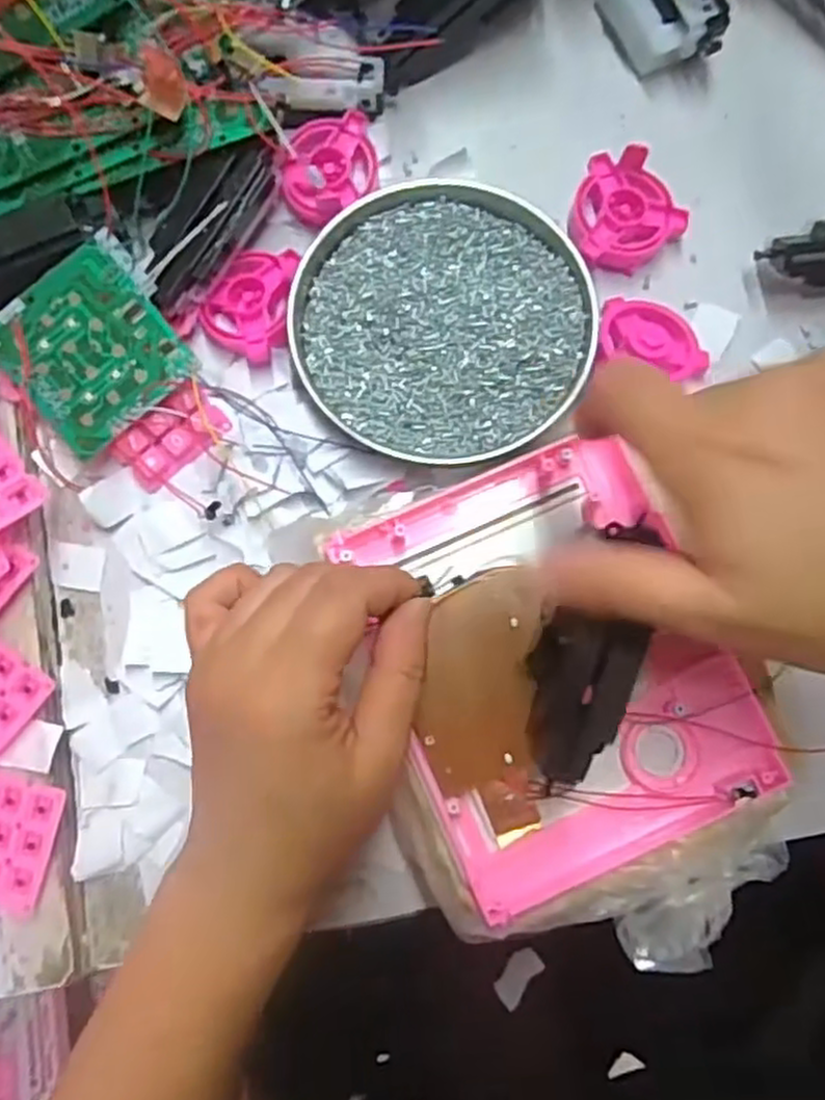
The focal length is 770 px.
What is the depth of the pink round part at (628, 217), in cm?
37.0
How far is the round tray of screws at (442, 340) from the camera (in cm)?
36.0
